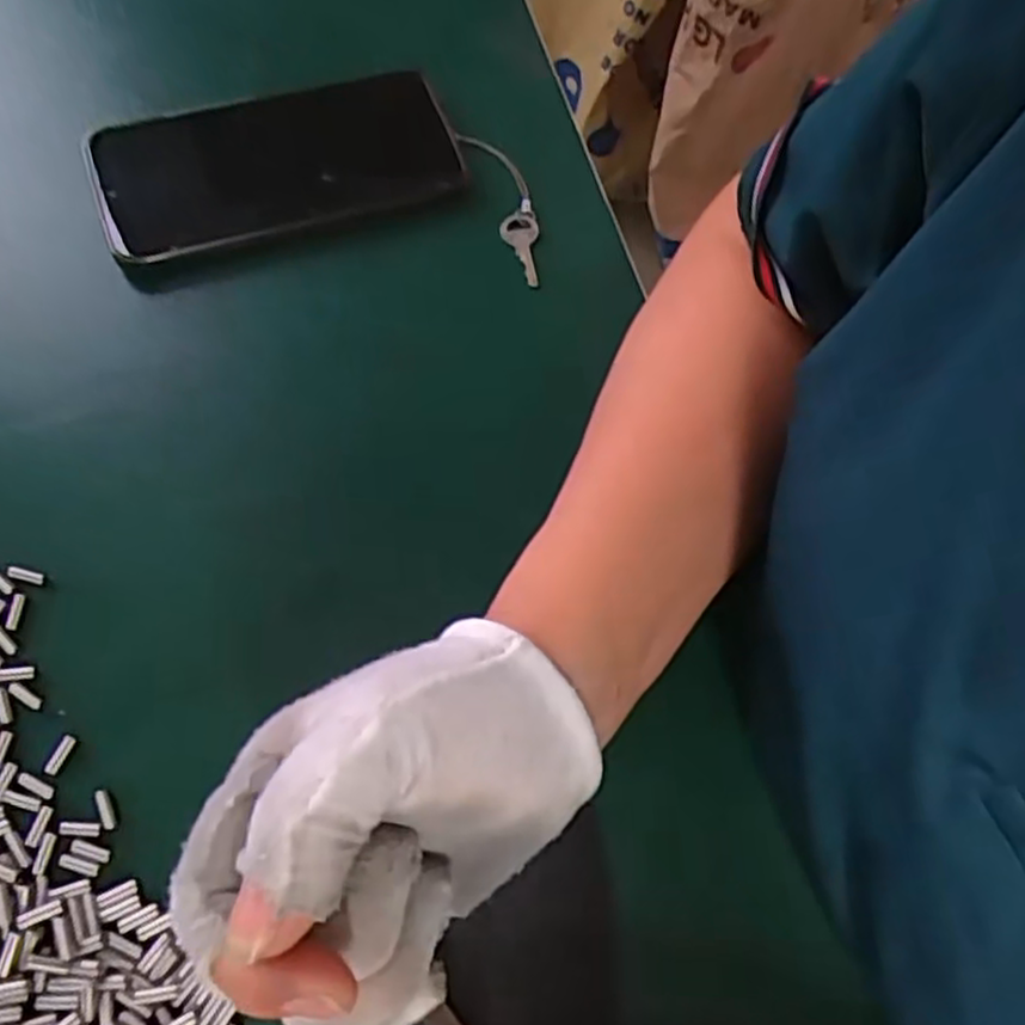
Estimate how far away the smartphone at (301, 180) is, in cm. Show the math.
Opposite edges: (98, 202), (450, 129)
Real size across the line of sight: about 16.3 cm
Size in pixels = sqrt((450 - 98)^2 + (202 - 129)^2) = 359 px
Focal length: about 850 px
Depth = focal length * real size / size in pixels = 850 * 16.3 / 359 = 38.6 cm
